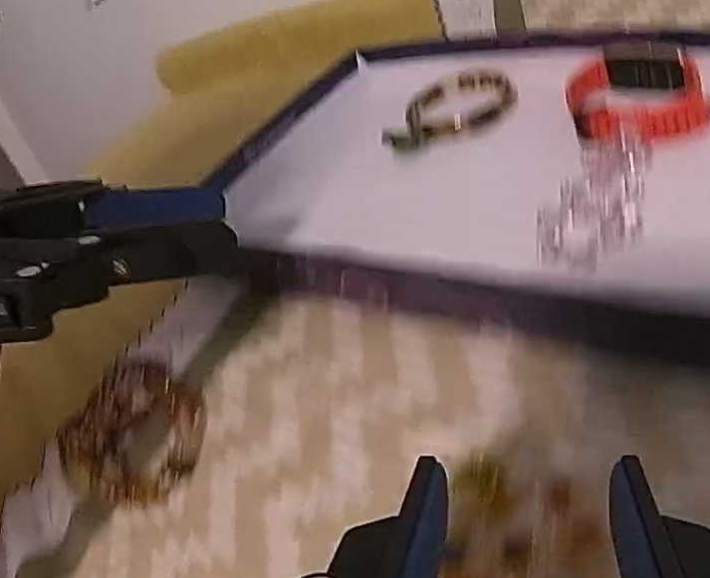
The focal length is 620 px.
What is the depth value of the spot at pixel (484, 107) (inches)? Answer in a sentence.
Measured from the camera, the spot at pixel (484, 107) is 12.7 inches away.

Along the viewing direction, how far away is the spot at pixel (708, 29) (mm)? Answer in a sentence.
The depth of the spot at pixel (708, 29) is 245 millimetres.

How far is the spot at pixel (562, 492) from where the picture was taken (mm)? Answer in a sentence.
In camera coordinates, the spot at pixel (562, 492) has a depth of 155 millimetres.

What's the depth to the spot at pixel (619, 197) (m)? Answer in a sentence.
In camera coordinates, the spot at pixel (619, 197) has a depth of 0.229 metres.

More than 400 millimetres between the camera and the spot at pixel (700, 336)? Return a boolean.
False

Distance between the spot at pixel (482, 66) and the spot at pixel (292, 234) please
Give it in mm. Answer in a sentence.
distance from the spot at pixel (482, 66) to the spot at pixel (292, 234) is roughly 149 millimetres

